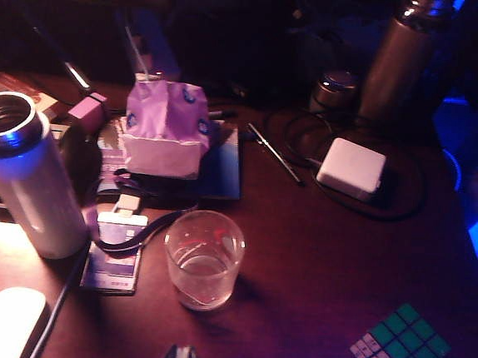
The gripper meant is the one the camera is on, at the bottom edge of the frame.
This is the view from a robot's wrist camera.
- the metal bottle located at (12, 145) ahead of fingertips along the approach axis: 0.226 meters
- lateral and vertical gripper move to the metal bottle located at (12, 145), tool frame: Left by 0.160 meters, down by 0.031 meters
